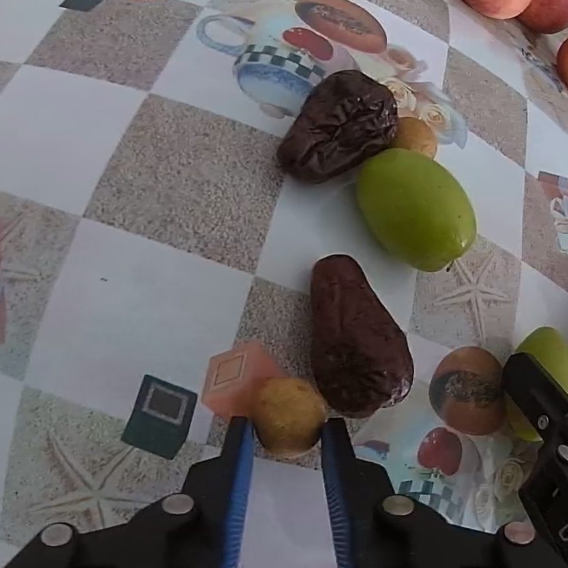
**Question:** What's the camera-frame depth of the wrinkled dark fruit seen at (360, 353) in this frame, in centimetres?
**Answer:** Depth: 12.1 centimetres.

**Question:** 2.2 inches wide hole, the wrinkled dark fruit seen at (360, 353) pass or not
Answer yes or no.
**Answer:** yes

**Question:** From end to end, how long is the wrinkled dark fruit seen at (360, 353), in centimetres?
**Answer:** 5.4 centimetres end to end.

